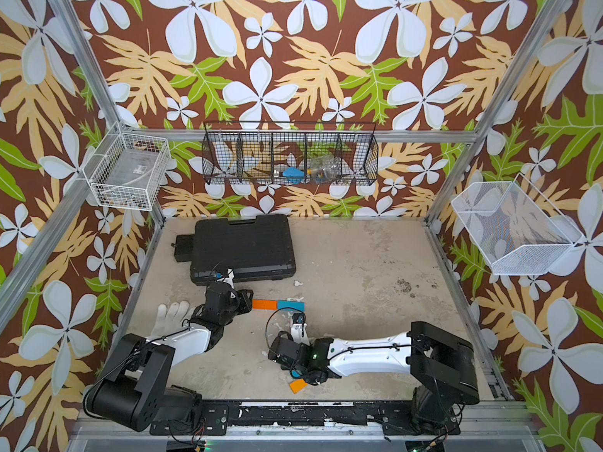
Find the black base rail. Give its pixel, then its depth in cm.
(211, 418), 75.2 cm
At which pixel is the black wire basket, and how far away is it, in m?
(245, 152), 0.985 m
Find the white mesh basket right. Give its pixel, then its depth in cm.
(516, 232), 81.2 cm
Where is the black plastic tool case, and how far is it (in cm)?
(262, 248), 103.2 cm
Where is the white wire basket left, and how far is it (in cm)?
(127, 172), 86.4 cm
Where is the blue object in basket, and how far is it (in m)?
(294, 175), 0.961 m
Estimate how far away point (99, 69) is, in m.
0.807
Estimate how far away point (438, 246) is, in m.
1.202
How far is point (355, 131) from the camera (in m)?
0.952
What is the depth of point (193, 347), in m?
0.598
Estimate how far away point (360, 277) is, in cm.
105.2
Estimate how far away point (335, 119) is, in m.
0.924
